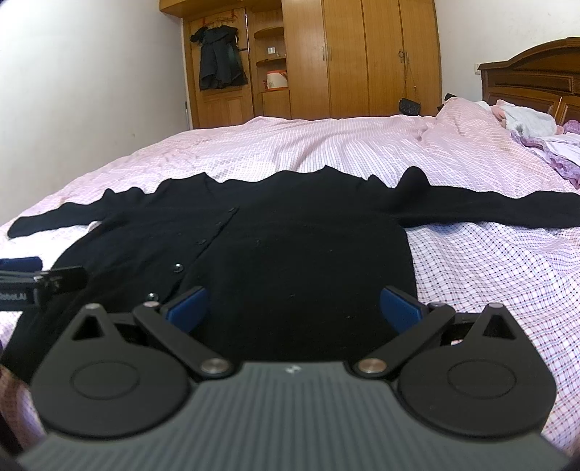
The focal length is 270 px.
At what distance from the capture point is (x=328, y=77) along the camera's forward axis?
2.487 metres

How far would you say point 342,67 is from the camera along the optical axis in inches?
95.55

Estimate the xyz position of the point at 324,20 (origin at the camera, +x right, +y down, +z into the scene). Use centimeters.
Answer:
(29.4, -227.2, 219.0)

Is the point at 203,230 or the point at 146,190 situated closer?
the point at 203,230

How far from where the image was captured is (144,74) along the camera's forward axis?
2568 millimetres

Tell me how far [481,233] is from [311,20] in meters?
3.005

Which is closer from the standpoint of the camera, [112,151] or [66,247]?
[66,247]

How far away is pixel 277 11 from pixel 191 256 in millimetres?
3912

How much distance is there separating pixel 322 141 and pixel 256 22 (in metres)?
3.479

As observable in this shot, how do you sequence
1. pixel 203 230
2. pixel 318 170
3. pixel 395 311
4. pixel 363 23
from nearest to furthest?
pixel 395 311 → pixel 203 230 → pixel 318 170 → pixel 363 23

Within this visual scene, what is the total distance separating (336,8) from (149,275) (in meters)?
3.144

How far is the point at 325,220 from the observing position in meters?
0.308

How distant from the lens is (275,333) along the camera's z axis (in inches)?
7.02

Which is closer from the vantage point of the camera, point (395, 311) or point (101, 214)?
point (395, 311)

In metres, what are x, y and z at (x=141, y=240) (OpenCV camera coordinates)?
(-0.195, 0.006, 0.299)

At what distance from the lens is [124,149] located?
2486 mm

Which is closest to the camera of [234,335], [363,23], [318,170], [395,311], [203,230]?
[395,311]

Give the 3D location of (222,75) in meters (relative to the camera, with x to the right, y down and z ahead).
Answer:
(-1.006, -2.158, 3.109)

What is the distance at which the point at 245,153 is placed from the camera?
2.202 feet

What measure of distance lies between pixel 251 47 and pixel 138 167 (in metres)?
3.312

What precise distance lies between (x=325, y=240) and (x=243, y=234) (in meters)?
0.090

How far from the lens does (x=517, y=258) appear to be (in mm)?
205

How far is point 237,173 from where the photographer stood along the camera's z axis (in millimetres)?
522
